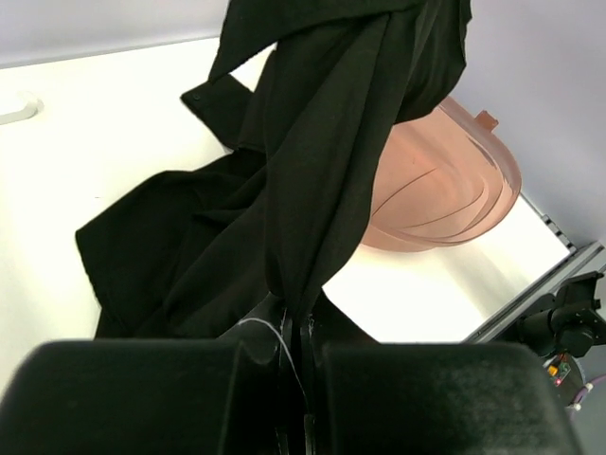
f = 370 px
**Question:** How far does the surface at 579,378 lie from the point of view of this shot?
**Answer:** I'd say 55.6 cm.

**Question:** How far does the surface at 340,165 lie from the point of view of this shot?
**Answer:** I'd say 11.3 cm.

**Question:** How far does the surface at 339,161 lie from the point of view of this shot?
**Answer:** I'd say 11.3 cm.

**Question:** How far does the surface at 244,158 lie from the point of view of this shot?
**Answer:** I'd say 55.5 cm.

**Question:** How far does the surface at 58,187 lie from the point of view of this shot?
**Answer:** I'd say 49.1 cm.

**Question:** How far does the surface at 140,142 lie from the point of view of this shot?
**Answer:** I'd say 55.8 cm.

